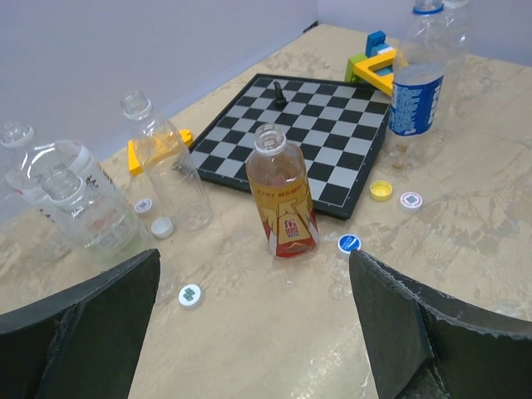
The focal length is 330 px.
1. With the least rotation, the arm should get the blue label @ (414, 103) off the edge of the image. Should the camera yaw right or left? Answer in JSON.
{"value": "left"}
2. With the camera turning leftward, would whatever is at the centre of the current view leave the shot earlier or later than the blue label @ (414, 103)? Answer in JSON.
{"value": "later"}
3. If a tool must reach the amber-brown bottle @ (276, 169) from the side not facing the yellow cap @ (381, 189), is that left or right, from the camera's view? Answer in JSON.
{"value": "left"}
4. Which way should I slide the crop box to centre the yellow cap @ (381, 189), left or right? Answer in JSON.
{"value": "right"}
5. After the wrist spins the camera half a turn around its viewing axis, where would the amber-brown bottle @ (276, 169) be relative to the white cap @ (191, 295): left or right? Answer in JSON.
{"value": "left"}
